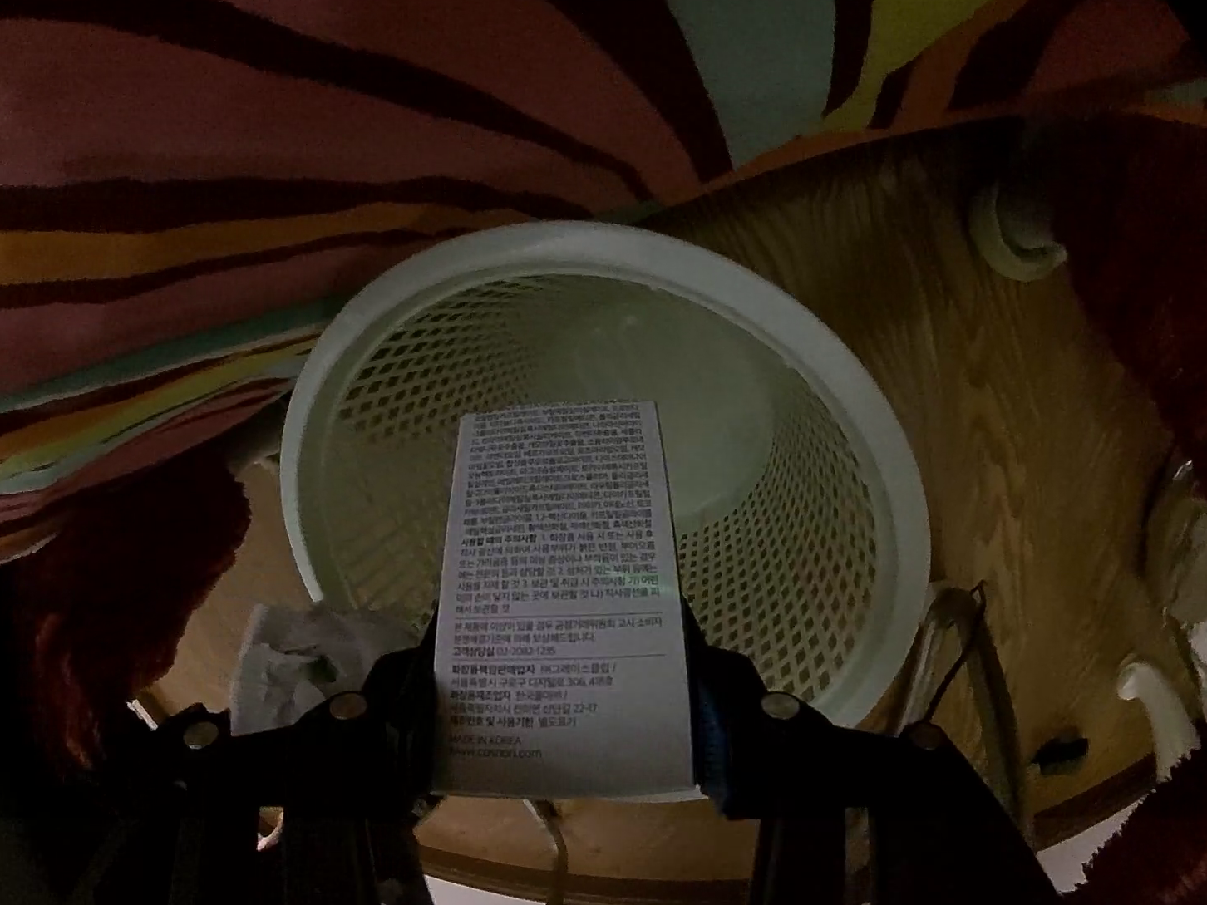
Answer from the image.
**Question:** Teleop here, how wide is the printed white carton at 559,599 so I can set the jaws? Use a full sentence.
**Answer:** The real width of the printed white carton at 559,599 is roughly 1.8in.

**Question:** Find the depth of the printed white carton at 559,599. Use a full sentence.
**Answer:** The picture puts the printed white carton at 559,599 at a depth of 3.6in.

